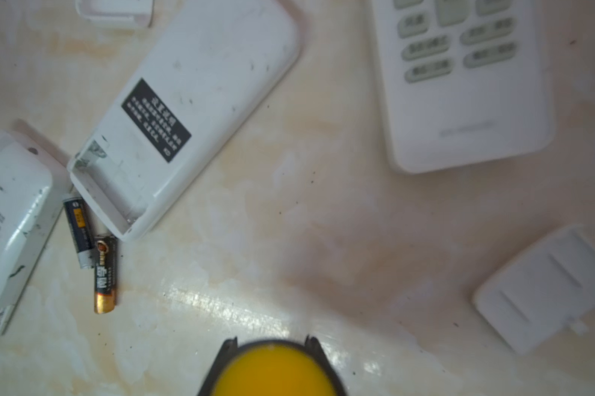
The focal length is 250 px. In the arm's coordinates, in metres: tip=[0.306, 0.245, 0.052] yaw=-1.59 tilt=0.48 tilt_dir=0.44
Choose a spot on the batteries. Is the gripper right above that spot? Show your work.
Batteries: pixel (106, 274)
Going straight down, the gripper lands at: (282, 308)
Gap right in the picture: about -0.100 m
Gap up in the picture: about 0.014 m
Picture right, in the arm's axes = (cos(yaw), sin(yaw)) = (cos(-1.59), sin(-1.59)) = (-0.019, -1.000)
Picture up, in the arm's axes = (-sin(yaw), cos(yaw)) = (1.000, -0.019)
Move = gap right * picture right + gap up * picture up = -0.100 * (-0.019, -1.000) + 0.014 * (1.000, -0.019) = (0.016, 0.100) m
Target = tip + move = (0.306, 0.245) + (0.016, 0.100) = (0.322, 0.345) m
Length of the move = sqrt(0.016^2 + 0.100^2) = 0.101 m
Lined up (within 0.02 m)? 0.101 >= 0.02, so no
